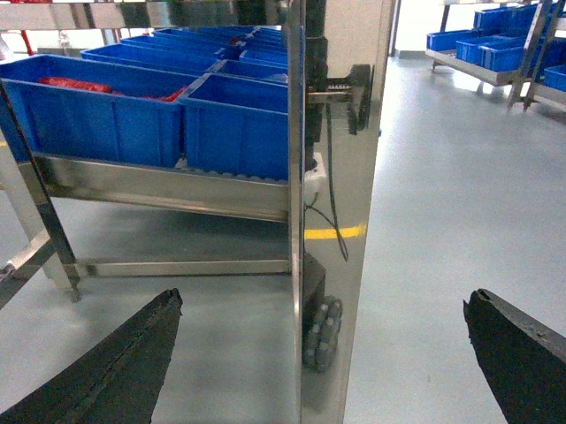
**What's the distance from my viewpoint to pixel 94,175, in millimetres? Roughly is fine. Write numbers in words.**
eight hundred thirty millimetres

**Estimate the distance from the camera to pixel 169,101. Measure in millimetres. Roughly is fine. Write numbers in words.**
nine hundred eighty-nine millimetres

**What distance is there between pixel 164,193 and pixel 65,299, in millimetres? Roughly is fine. Write numbers in words.**
three hundred ninety millimetres

**What's the distance from my viewpoint to pixel 35,149, in millimetres? Roughly is fine. Write numbers in words.**
eight hundred thirty-three millimetres

**I want to know how far pixel 191,141 is from the camera. Measure in millimetres. Roughly is fine. Write numbers in words.**
eight hundred fifty-one millimetres

**How much extra distance from the camera does pixel 164,193 have compared with pixel 475,320, in millimetres? Roughly is fine. Write numbers in words.**
seven hundred sixty-six millimetres

**Tell me the distance between the camera and pixel 65,299. Measure in millimetres. Roughly is fine. Write numbers in words.**
nine hundred seven millimetres

**Calculate the distance from pixel 169,101 to pixel 35,149. Measure in millimetres. Roughly is fine. Write numbers in words.**
three hundred fifty millimetres

